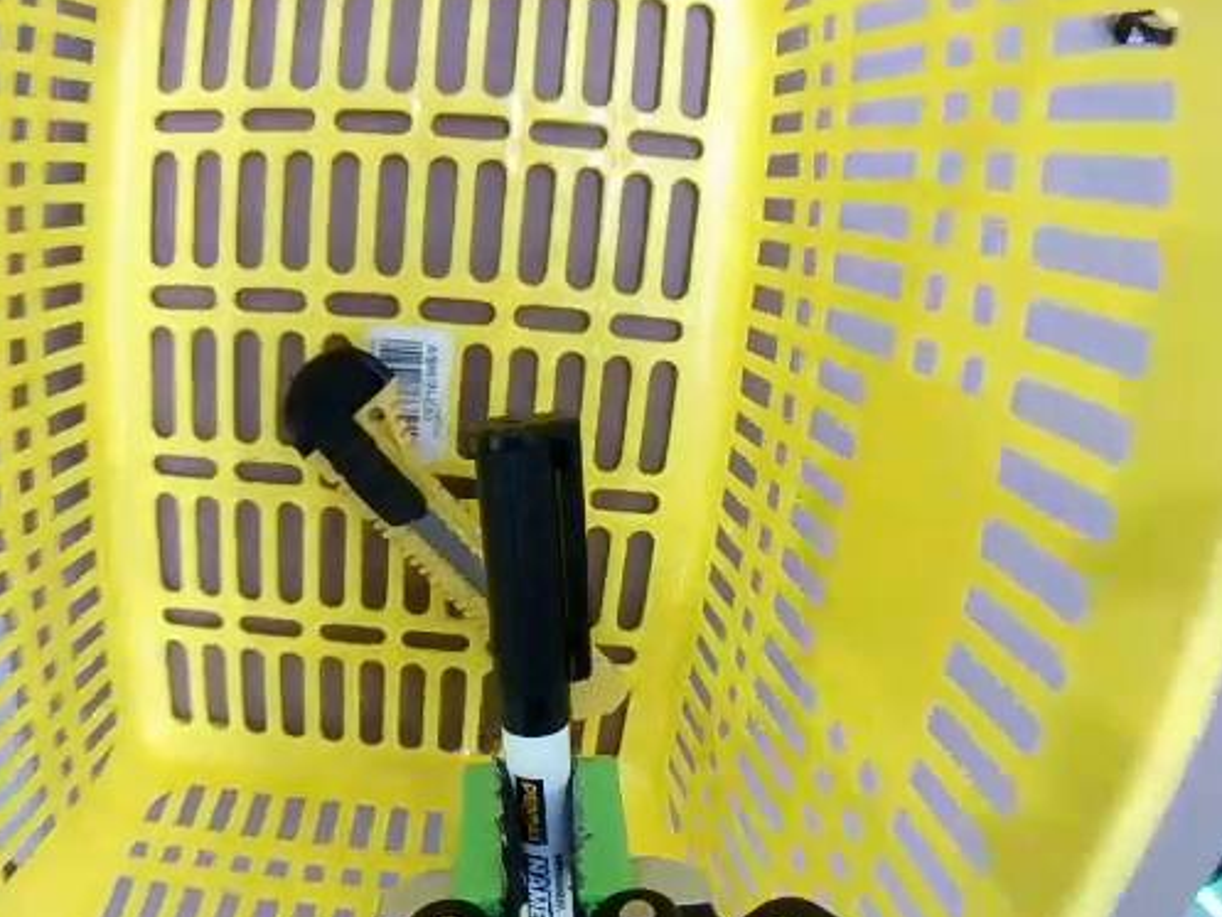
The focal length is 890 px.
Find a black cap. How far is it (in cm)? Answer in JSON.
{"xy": [529, 458], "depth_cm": 12.3}
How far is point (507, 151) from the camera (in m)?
0.233
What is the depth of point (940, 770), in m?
0.141
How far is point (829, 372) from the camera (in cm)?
18.9
